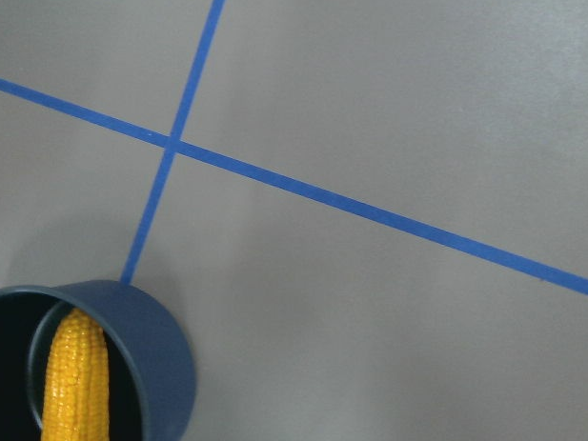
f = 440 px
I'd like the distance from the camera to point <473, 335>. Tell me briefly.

Point <473, 335> sits about 31.0 centimeters away.

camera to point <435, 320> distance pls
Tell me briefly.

It's about 31.5 centimeters away.

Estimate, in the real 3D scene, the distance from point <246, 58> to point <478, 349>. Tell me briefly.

Looks like 27.7 centimeters.

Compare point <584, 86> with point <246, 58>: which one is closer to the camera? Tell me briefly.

The nearer one is point <584, 86>.

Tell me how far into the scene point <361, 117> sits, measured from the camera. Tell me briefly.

Roughly 32.7 centimeters.

